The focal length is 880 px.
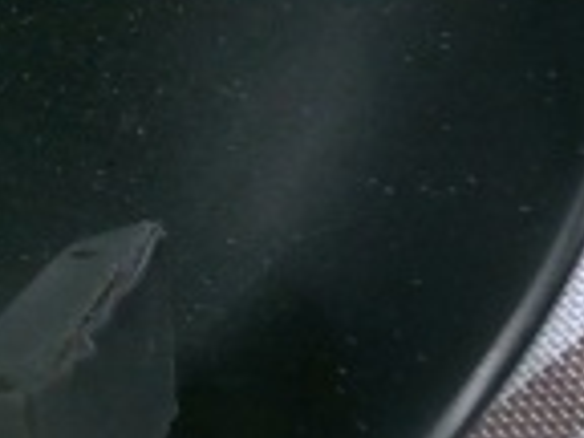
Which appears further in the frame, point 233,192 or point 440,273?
point 233,192

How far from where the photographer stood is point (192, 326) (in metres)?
0.124

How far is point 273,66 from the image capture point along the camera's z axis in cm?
15.3

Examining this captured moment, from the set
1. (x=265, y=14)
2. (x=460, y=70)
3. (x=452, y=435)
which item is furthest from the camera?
(x=265, y=14)

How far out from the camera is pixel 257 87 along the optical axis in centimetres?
15.2

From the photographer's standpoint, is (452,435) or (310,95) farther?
(310,95)

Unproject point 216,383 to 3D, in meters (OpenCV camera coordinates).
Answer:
(-0.009, 0.021, 0.116)

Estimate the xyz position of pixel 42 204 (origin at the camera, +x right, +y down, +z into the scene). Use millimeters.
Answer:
(-42, -2, 154)

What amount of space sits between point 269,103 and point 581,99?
0.185 ft

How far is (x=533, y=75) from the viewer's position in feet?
0.392

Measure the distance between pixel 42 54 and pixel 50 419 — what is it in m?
0.119

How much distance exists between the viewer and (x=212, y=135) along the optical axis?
15.1cm

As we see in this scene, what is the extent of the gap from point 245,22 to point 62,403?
0.344ft

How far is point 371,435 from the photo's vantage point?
0.096 m

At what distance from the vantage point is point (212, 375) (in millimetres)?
118

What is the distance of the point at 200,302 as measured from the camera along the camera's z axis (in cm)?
13.1

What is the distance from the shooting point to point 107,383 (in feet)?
0.252

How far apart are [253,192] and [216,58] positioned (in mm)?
32

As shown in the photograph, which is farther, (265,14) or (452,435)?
(265,14)

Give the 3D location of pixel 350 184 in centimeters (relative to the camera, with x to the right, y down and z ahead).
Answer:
(0.9, -0.5, 13.1)

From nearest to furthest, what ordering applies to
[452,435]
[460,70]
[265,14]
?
[452,435] < [460,70] < [265,14]

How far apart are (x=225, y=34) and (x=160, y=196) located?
34mm

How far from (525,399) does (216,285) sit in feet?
0.172
